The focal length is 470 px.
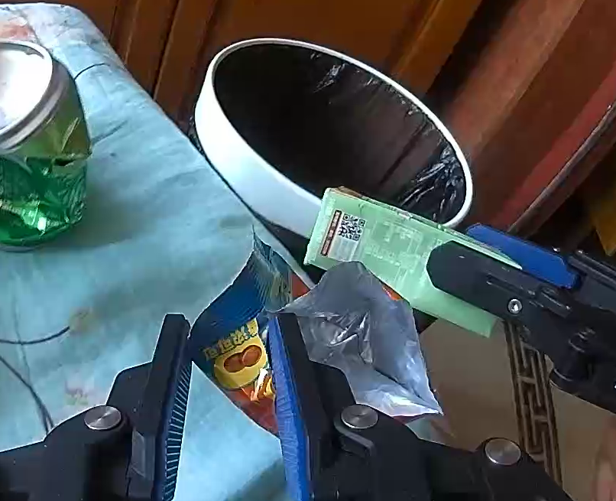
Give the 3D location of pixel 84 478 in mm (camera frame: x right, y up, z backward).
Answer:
(-33, -37, -62)

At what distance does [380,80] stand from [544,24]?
432 millimetres

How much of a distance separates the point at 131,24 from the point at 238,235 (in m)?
0.662

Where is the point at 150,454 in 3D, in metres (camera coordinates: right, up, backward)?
(-0.026, -0.037, -0.074)

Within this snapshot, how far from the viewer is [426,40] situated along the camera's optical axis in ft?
2.366

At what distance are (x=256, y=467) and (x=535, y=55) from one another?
27.65 inches

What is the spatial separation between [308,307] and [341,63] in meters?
0.308

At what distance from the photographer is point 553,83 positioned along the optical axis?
0.595m

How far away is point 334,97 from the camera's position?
405 mm

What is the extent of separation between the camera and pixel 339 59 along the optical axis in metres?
0.381

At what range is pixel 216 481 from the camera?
155 millimetres

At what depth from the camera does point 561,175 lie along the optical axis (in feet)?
1.627

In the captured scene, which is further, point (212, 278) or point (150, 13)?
point (150, 13)

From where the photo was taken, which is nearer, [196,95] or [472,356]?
[196,95]

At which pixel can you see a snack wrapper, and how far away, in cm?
(238,352), 12.4 cm

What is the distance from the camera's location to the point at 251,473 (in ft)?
0.534

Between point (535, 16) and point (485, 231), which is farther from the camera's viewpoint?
point (535, 16)

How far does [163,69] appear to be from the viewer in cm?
77.6
